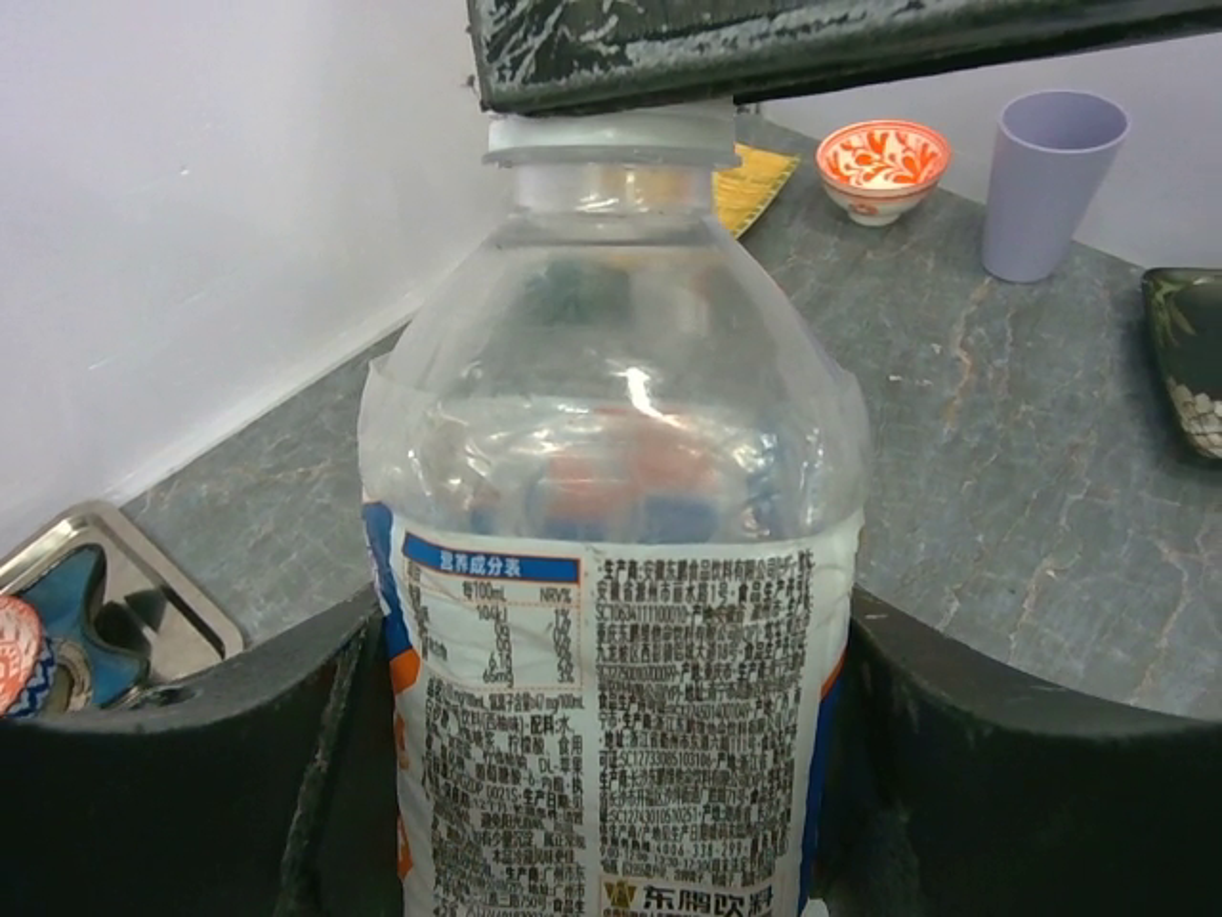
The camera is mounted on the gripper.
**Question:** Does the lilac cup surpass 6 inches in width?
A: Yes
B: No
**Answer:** B

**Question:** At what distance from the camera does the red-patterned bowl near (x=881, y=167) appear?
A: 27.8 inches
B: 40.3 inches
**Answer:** A

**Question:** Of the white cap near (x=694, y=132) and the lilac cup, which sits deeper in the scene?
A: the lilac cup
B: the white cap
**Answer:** A

